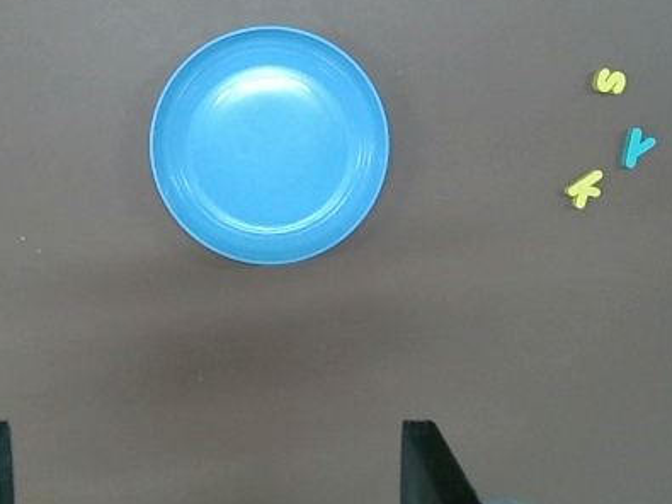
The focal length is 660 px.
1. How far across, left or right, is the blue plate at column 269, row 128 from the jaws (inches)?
right 1.0
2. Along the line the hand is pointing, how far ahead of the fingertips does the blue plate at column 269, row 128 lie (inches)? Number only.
16.0
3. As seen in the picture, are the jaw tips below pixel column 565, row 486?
no
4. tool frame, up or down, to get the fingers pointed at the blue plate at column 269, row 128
up
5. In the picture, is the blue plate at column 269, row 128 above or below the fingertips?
above
